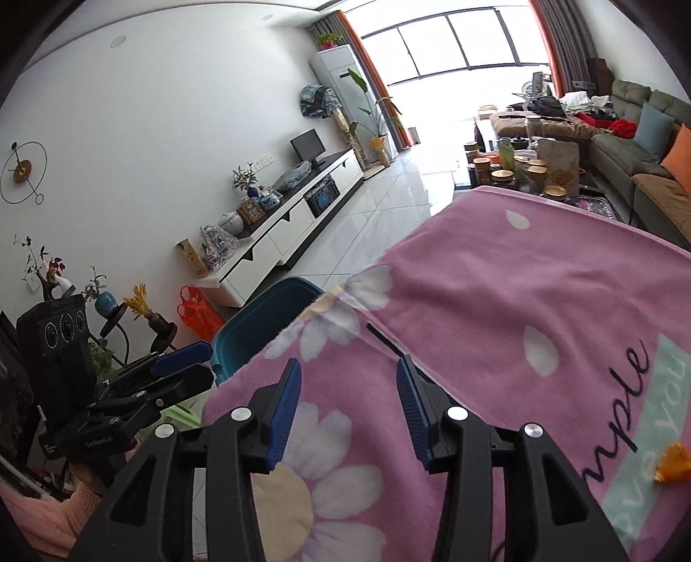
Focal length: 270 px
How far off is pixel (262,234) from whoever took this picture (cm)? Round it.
165 centimeters
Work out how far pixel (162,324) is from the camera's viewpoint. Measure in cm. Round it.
122 centimeters
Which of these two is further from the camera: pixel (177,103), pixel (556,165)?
Pixel (177,103)
